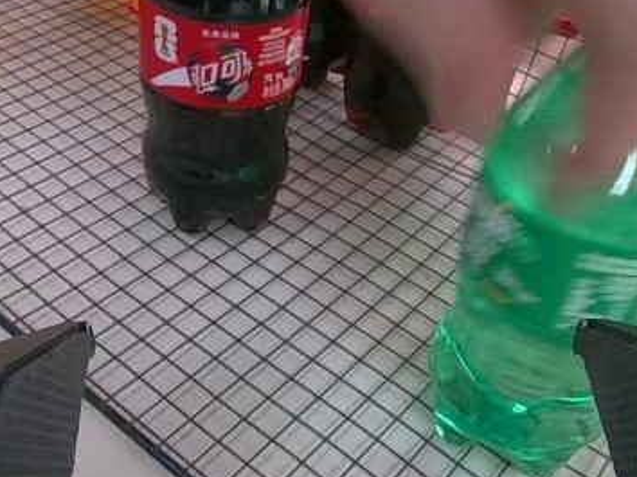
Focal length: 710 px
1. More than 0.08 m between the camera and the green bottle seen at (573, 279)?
yes
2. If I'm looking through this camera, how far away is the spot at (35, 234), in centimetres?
29.1 cm
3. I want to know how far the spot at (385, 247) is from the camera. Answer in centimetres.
31.9 cm
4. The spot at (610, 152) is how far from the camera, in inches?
5.4 in
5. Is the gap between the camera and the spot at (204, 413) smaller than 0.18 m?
no
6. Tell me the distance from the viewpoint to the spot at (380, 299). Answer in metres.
0.294 m
